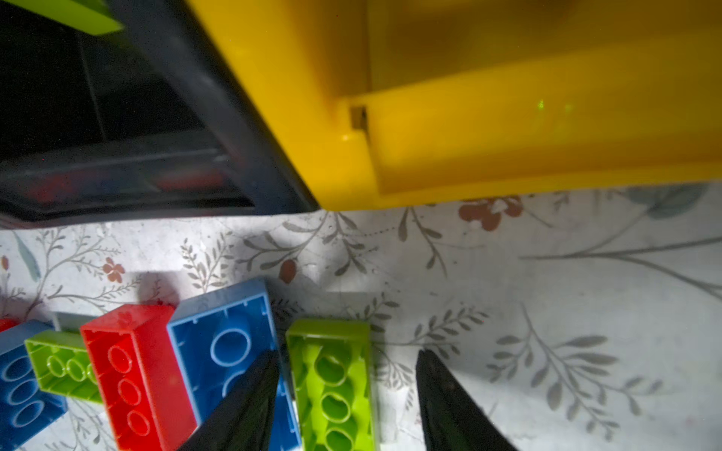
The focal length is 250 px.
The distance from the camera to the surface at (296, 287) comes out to 10.8 centimeters.
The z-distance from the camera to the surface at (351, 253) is 9.9 centimeters.
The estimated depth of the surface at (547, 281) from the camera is 8.5 centimeters.
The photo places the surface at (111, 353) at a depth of 11.3 centimeters.
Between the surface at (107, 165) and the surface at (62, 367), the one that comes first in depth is the surface at (107, 165).
